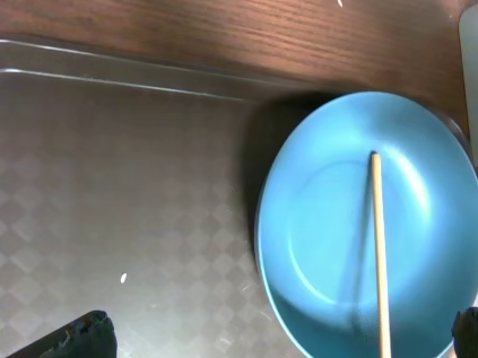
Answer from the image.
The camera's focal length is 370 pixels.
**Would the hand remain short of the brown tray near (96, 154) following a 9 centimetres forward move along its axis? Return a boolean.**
True

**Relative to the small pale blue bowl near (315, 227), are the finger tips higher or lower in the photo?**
Lower.

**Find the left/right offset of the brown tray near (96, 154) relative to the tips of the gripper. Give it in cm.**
Left: 11.5 centimetres.

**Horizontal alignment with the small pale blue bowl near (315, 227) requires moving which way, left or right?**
Right.

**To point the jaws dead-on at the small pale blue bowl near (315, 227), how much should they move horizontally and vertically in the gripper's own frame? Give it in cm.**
Right: 2.7 centimetres; down: 7.3 centimetres.

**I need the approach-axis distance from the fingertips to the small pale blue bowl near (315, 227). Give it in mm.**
177 millimetres.

